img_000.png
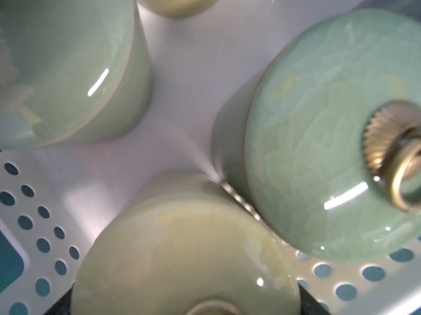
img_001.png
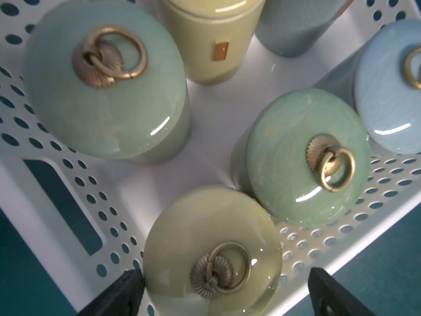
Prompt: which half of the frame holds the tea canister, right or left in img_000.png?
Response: right

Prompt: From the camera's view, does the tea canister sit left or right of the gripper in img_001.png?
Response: left

